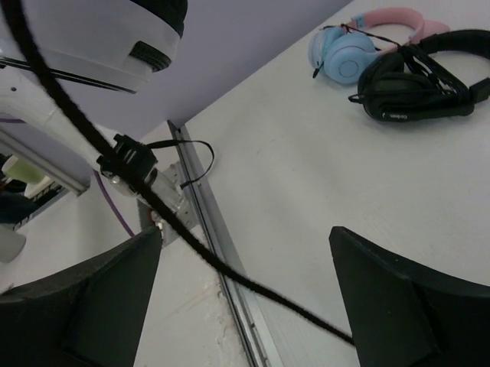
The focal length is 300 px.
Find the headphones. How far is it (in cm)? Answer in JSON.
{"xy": [393, 95], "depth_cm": 42.0}
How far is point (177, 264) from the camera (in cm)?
50.6
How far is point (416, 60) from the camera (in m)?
0.496
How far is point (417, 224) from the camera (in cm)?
36.4
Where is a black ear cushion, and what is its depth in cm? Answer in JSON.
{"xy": [387, 63], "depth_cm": 44.6}
